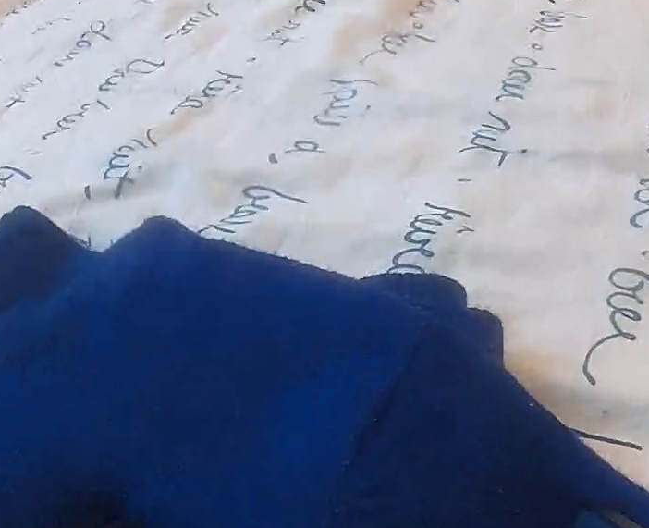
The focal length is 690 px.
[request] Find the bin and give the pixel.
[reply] not in frame
[request] Give a pixel on a blue garment, and its distance along the optical axis in centimeters.
[reply] <198, 442>, 14.7 centimetres
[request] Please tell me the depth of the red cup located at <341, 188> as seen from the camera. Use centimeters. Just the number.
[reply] not in the image
[request] Give me the depth of point <13, 429>. Use centimeters. Just the number.
[reply] 15.5
